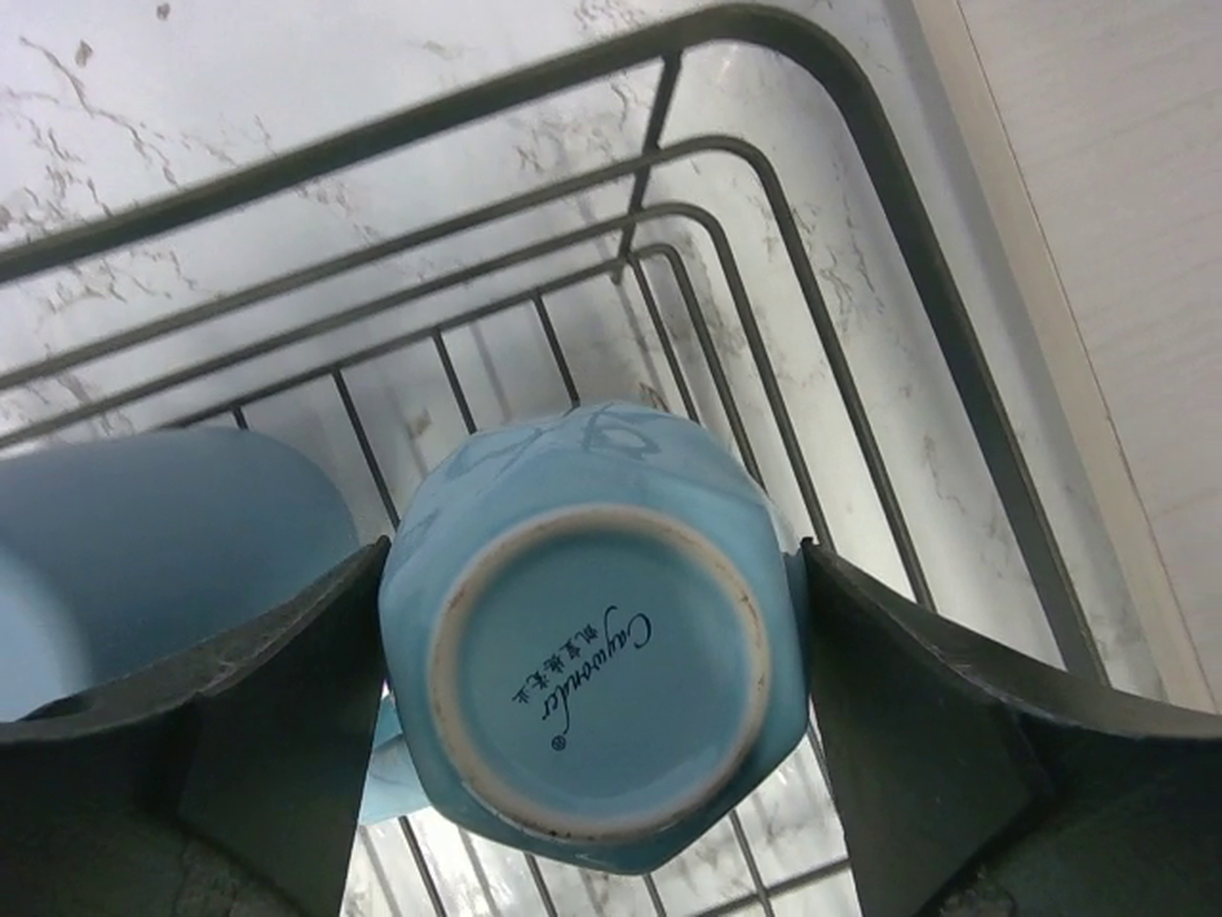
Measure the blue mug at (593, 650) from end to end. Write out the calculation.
True size: about 7.4 cm
Edges: (577, 864), (613, 403)
Apparent size = sqrt((613 - 577)^2 + (864 - 403)^2) = 462 px
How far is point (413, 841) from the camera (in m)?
0.237
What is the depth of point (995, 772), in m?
0.074
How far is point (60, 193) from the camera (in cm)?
22.5
